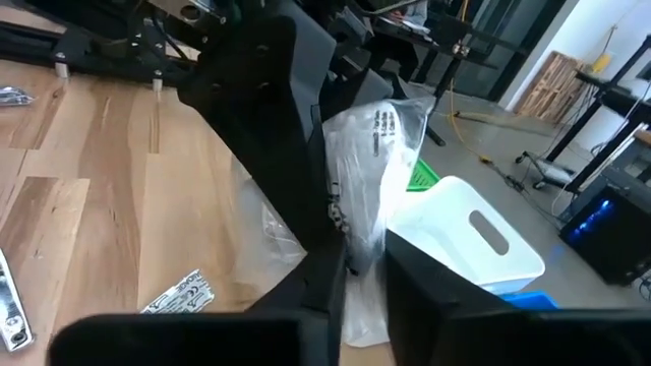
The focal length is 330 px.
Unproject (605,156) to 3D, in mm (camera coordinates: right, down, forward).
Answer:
(2309, -224, 2756)

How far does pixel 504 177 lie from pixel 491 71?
6.095 ft

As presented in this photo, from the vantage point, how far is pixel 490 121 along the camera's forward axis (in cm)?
409.9

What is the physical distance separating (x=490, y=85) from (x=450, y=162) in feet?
6.829

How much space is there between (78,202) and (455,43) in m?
2.890

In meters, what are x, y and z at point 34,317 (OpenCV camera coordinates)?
(-0.183, 0.083, 0.200)

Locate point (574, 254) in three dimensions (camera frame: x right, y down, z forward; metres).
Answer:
(1.704, 0.510, 2.301)

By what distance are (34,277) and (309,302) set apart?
0.836ft

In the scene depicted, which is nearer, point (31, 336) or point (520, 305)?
point (31, 336)

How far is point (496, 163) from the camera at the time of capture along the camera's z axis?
312.4 centimetres

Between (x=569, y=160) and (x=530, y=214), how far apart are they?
121.5cm

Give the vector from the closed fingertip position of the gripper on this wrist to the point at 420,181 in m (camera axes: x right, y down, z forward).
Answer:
(0.105, -0.020, 0.324)

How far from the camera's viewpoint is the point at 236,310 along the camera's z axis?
0.817ft

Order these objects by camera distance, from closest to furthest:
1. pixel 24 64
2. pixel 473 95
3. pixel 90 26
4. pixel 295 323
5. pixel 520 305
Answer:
pixel 295 323, pixel 90 26, pixel 520 305, pixel 24 64, pixel 473 95

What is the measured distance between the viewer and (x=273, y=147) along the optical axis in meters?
0.119

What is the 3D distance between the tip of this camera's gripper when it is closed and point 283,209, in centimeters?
3.2

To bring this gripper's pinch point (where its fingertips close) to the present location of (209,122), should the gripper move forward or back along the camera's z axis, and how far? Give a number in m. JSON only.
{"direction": "forward", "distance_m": 0.021}

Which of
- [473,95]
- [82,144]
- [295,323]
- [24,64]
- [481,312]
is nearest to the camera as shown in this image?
[295,323]

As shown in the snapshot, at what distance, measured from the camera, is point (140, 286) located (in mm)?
238

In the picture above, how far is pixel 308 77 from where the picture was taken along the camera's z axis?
0.374ft

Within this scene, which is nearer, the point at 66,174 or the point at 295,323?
the point at 295,323

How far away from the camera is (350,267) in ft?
0.338

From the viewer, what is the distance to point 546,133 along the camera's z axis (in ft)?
14.361

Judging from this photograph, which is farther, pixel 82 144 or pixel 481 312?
pixel 82 144

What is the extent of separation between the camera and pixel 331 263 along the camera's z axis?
0.077 meters

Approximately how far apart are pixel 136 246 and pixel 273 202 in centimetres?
19.9

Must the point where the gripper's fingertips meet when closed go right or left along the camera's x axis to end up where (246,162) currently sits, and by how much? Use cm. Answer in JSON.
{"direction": "left", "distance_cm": 4.3}
